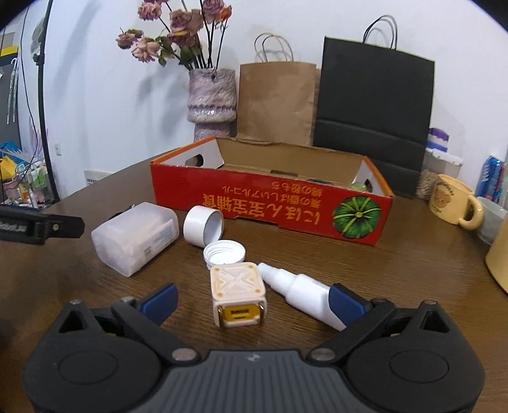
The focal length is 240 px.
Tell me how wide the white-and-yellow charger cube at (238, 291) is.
around 3.9 centimetres
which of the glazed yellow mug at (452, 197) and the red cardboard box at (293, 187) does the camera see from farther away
the glazed yellow mug
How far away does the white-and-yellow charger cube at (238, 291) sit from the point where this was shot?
around 16.6 centimetres
